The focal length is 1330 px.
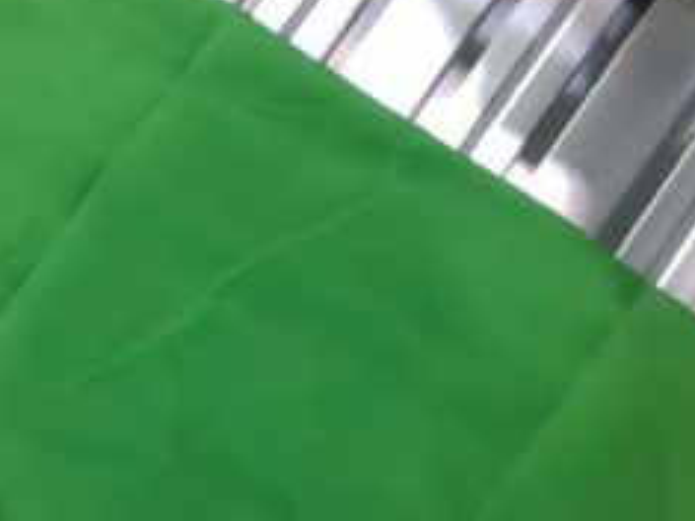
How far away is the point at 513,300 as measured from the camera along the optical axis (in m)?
0.476

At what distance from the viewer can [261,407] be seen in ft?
1.534

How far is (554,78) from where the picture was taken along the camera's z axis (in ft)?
1.629

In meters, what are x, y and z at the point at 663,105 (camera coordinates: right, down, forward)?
(0.114, -0.056, 0.497)

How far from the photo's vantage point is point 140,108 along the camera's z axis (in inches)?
18.99

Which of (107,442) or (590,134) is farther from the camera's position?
(590,134)

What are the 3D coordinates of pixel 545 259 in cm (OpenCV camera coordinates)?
(6.9, -0.1, 47.9)

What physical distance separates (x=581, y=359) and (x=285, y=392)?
103mm

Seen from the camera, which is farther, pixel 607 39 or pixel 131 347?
pixel 607 39

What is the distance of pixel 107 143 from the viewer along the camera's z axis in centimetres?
48.0

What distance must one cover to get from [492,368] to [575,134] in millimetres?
91

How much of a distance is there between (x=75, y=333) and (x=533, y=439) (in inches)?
6.46

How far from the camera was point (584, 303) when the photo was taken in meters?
0.476

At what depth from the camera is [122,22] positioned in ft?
1.597

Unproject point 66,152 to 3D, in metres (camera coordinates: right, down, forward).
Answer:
(-0.102, -0.039, 0.478)

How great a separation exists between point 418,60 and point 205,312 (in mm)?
122

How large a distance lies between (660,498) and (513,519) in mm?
50

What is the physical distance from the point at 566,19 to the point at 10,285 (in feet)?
0.740

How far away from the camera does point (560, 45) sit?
19.63 inches

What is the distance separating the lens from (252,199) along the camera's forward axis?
0.479 meters

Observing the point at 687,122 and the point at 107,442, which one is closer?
the point at 107,442
